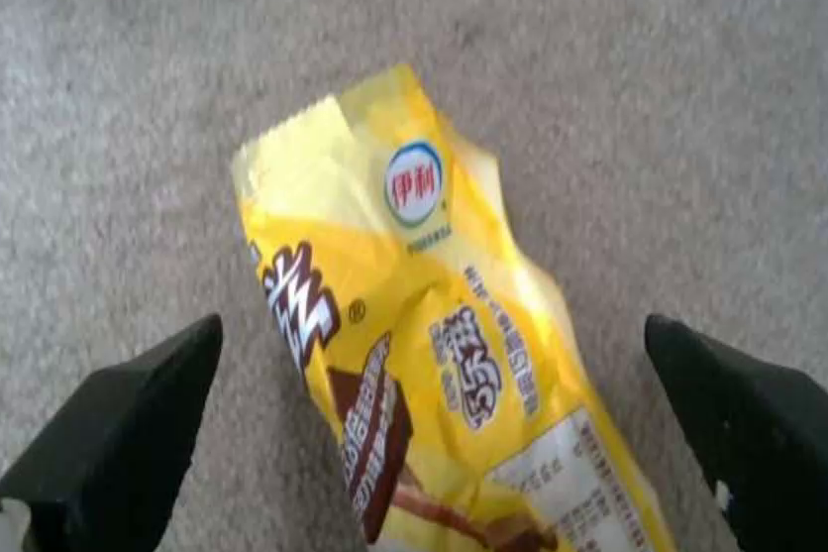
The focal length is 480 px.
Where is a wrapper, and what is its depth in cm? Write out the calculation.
Location: (454, 386)
Endpoints: (340, 451), (575, 340)
Size in the image = sqrt((575 - 340)**2 + (451 - 340)**2) = 260 px
Physical size ~ 6.8 cm
Distance = focal length * physical size / size in the image = 480 * 6.8 / 260 = 12.6 cm
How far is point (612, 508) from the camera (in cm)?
12.1
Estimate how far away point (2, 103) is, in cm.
15.7
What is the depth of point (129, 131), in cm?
15.5
